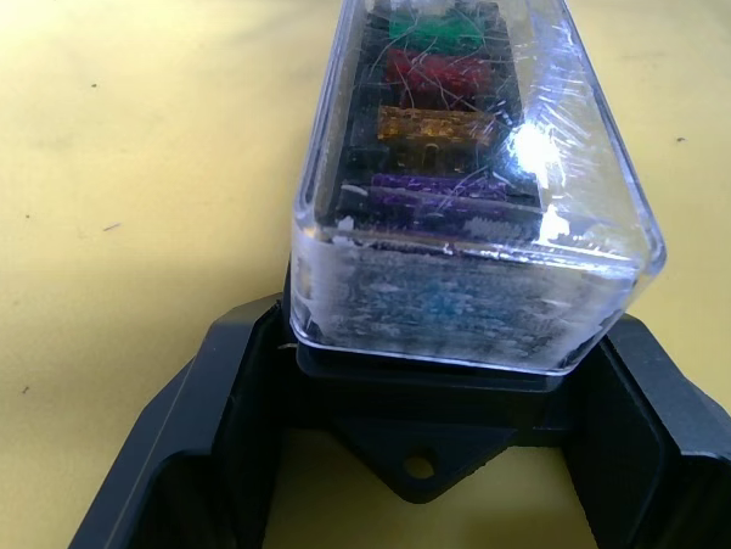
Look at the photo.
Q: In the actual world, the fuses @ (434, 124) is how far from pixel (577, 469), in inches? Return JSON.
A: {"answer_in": 2.3}
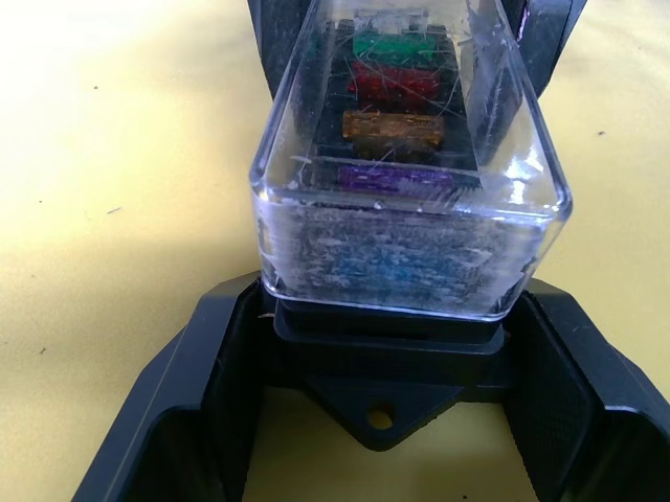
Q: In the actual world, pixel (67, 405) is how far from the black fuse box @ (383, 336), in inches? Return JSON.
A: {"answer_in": 2.6}
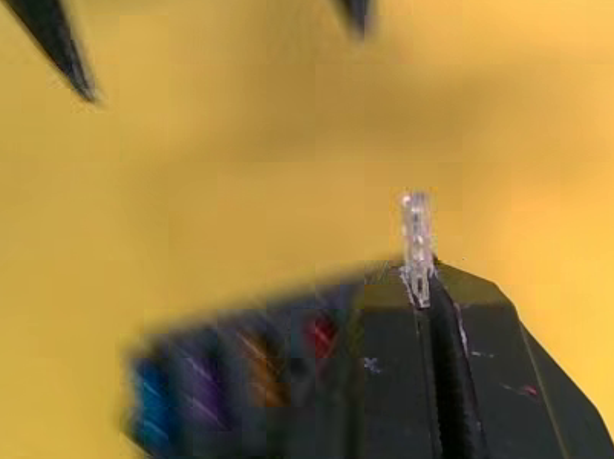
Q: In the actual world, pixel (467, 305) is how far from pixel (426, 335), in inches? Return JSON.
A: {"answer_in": 0.3}
